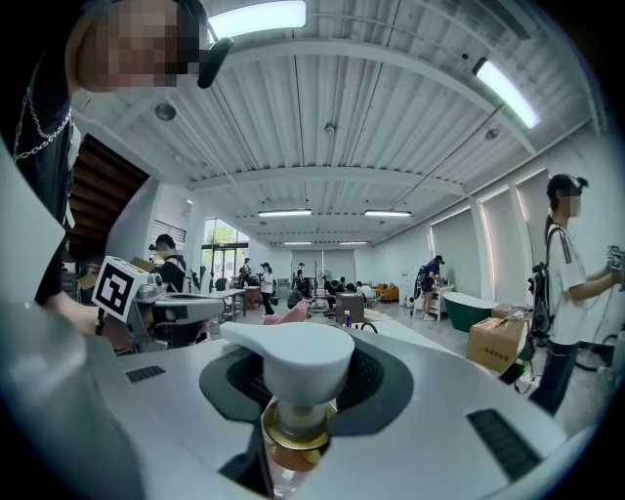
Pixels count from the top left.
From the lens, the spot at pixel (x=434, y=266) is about 2.90 meters away.
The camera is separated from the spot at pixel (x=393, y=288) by 5.21 meters.
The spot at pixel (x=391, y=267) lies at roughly 5.22 meters from the camera.
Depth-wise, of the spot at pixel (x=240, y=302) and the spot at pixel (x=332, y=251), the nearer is the spot at pixel (x=240, y=302).
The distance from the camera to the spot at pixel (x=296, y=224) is 4.48 meters.
